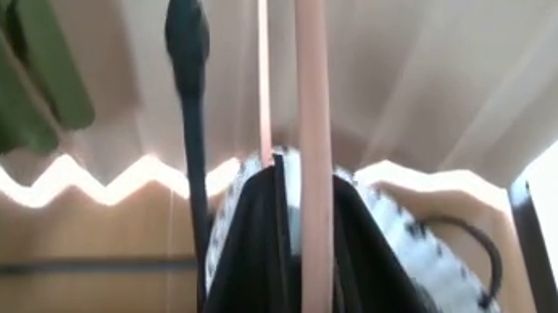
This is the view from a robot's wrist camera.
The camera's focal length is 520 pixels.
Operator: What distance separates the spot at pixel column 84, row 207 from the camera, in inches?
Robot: I'd say 42.6in.
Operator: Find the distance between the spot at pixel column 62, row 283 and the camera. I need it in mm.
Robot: It's 1013mm away.
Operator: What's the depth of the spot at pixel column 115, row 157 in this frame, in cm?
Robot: The camera is 109.5cm from the spot at pixel column 115, row 157.
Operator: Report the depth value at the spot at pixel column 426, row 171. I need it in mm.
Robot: Depth: 1308mm.
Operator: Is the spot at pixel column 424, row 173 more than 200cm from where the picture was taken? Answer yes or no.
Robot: no
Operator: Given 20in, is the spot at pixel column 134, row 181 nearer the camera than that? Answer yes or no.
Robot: no
